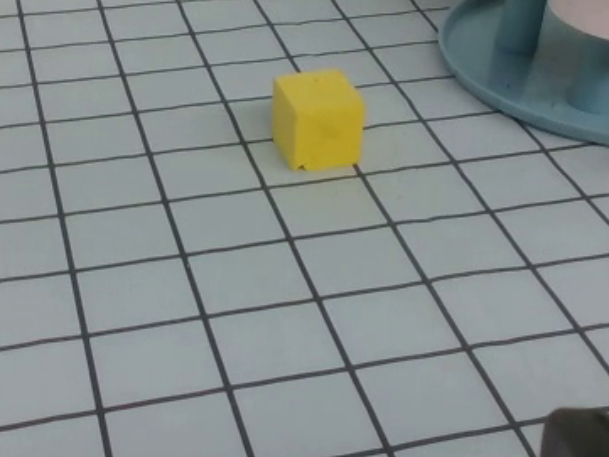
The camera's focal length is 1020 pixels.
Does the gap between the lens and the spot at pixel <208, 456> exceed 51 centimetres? No
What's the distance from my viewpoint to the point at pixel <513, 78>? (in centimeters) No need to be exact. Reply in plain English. Around 58 centimetres.
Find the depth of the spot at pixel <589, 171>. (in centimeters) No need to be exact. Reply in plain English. About 51 centimetres from the camera.
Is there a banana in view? No, there isn't.
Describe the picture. A yellow cube sits on a white surface with a dark grid, with part of a round blue-grey object at the top right and a dark shape at the bottom right corner.
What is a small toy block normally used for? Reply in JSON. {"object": "toy block", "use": "stacking and building"}
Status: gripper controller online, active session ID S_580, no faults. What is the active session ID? The active session ID is S_580.
